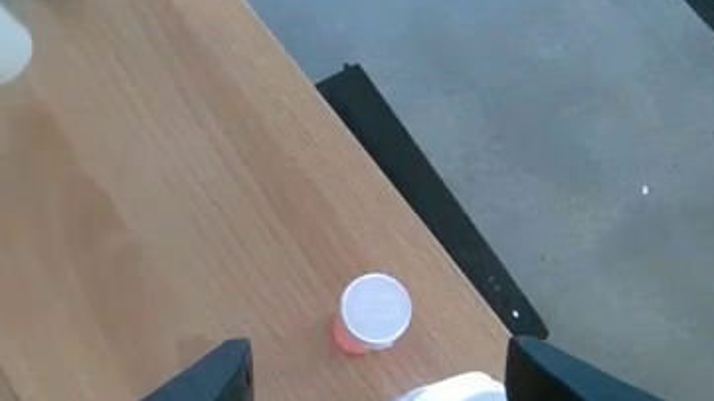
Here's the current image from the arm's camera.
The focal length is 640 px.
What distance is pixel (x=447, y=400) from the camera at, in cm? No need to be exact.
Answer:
21 centimeters
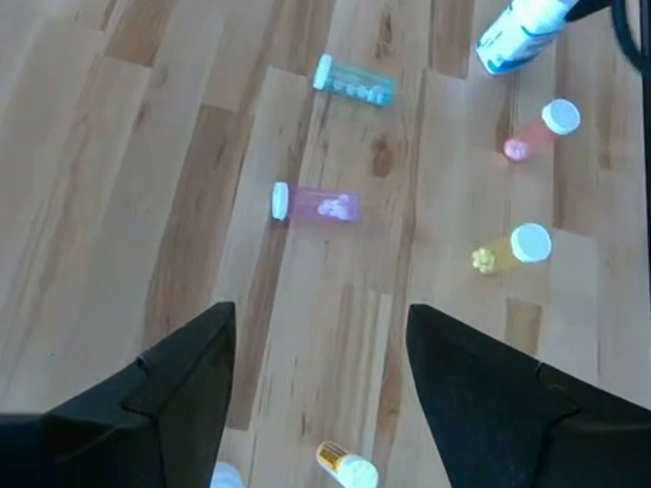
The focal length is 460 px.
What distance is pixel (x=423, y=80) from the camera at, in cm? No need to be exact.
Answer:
42 centimeters
